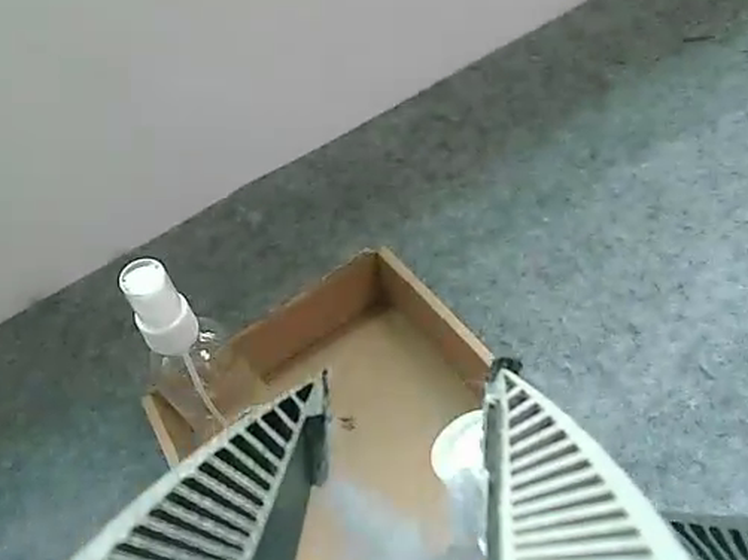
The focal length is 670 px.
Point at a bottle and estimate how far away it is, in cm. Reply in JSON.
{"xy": [207, 383], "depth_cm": 30.6}
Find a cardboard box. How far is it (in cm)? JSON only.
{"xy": [407, 367], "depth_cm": 37.3}
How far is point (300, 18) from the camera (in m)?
0.441
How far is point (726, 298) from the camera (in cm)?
35.6
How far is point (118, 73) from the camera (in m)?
0.407
